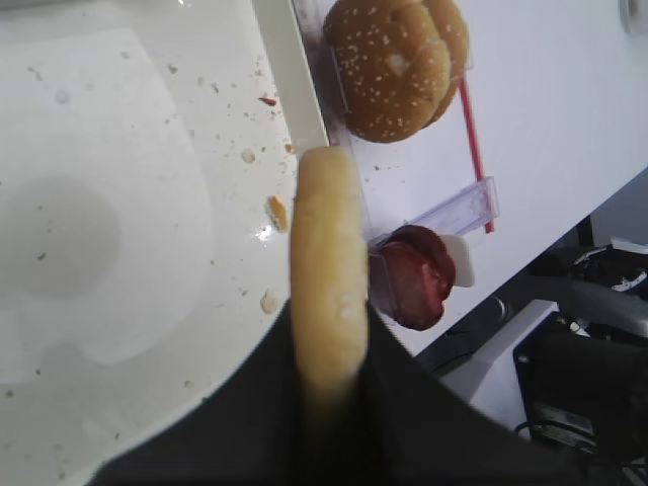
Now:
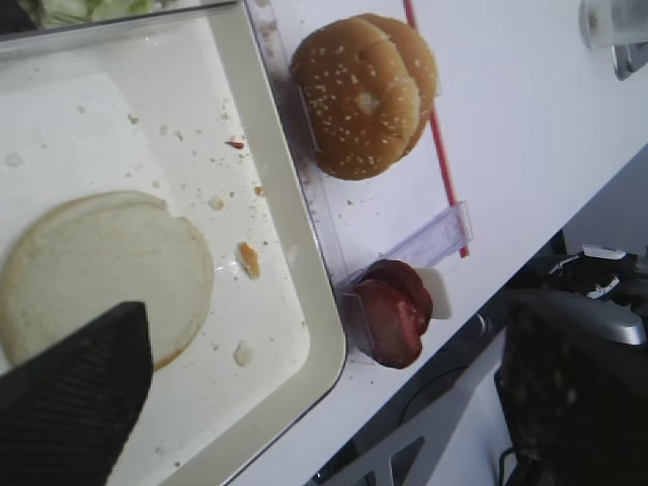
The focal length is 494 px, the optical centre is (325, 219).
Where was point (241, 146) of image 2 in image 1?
[273, 103]
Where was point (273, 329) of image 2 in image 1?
hidden
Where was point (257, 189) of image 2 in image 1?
[288, 147]
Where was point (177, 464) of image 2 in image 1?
[204, 398]
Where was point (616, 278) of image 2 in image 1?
[643, 273]
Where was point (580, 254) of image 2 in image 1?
[608, 247]
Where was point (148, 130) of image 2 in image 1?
[185, 80]
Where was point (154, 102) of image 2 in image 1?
[194, 55]
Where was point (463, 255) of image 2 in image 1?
[488, 231]
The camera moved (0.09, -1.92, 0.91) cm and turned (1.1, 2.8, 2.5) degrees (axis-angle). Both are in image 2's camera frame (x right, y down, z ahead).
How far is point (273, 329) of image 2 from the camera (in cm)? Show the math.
Match in image 1: hidden, so can't triangulate
Estimated depth ≈ 30.1 cm
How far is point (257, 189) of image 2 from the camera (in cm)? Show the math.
Match in image 1: (288, 147)
Lens distortion: small
Corrected for the turn = (288, 147) rotated by (-1.1, -2.8, -2.5) degrees = (261, 159)
Shift in y = 159 − 189 = -30 px
Pixels from centre = 159 − 219 = -60 px
Depth = (focal length × move down − pixels from centre × move ahead) / shift = (494 × (-1.92) − (-60) × 0.91) / (-30) = (-948.48 − (-54.6)) / (-30) = -893.88 / (-30) = 29.8 cm
